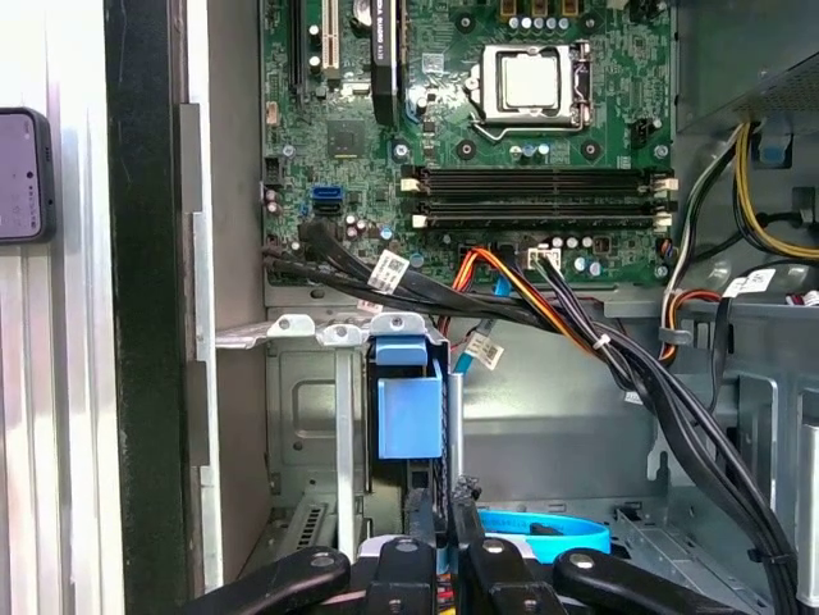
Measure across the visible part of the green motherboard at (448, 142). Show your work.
Real span ≈ 24.3 cm
Endpoints: (264, 142), (669, 142)
Apparent span = 669 - 264 = 405 px
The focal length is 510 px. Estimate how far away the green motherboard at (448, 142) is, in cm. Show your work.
Distance from the camera = focal length × real span / apparent span = 510 × 24.3 / 405 = 30.6 cm
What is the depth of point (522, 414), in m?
0.326
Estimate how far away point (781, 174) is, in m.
0.318
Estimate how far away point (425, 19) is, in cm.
29.7
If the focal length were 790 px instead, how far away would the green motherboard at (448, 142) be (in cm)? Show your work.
Distance from the camera = focal length × real span / apparent span = 790 × 24.3 / 405 = 47.4 cm
